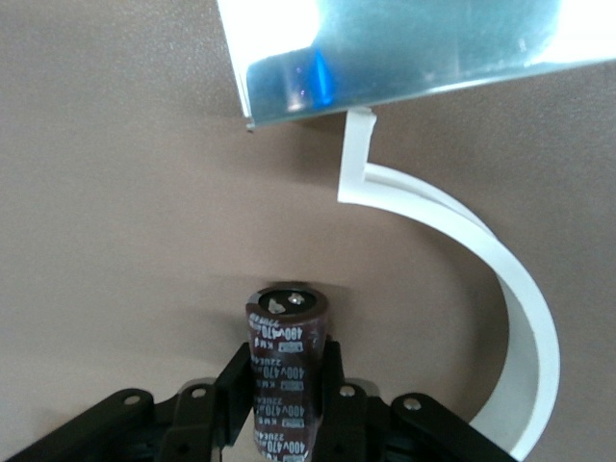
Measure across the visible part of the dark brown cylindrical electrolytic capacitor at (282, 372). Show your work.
True span ≈ 2.3 cm
Edges: (253, 372), (320, 372)
Apparent span = 320 - 253 = 67 px
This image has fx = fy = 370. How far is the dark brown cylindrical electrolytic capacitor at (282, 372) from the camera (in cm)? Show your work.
Distance = focal length · true span / apparent span = 370 · 2.3 / 67 = 12.7 cm
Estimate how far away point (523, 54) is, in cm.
8.2
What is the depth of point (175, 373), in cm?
17.4
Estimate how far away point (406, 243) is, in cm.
14.1
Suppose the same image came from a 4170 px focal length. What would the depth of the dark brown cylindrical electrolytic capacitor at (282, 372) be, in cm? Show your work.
Distance = focal length · true span / apparent span = 4170 · 2.3 / 67 = 143.1 cm
